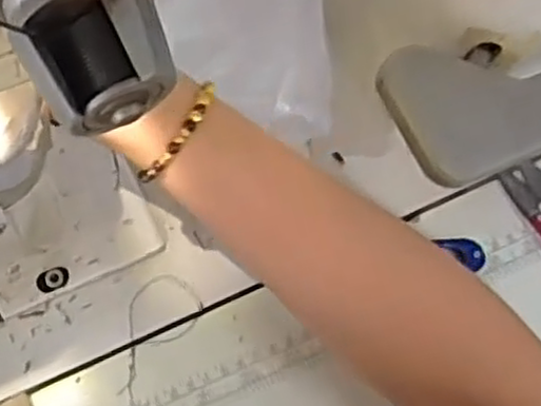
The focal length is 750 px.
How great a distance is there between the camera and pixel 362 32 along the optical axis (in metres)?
0.450

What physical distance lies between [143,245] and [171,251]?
0.019m

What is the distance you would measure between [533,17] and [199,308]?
20.6 centimetres

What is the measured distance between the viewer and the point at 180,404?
0.387 m

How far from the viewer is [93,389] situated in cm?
38.1

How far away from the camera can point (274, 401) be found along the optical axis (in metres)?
0.397

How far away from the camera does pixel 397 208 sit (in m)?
0.462

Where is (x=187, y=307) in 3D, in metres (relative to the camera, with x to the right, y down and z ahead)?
(-0.048, 0.058, 0.411)

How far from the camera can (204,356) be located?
400 mm

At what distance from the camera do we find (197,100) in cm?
31.4

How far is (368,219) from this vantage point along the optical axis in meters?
0.339

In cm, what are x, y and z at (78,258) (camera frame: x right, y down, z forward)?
(-10.5, 3.0, 39.2)

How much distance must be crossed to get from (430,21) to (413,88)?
4.5 centimetres

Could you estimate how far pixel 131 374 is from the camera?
38.8 centimetres

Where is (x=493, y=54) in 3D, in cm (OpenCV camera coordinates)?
(10.0, -6.9, 40.0)

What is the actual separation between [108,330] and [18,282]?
55 mm
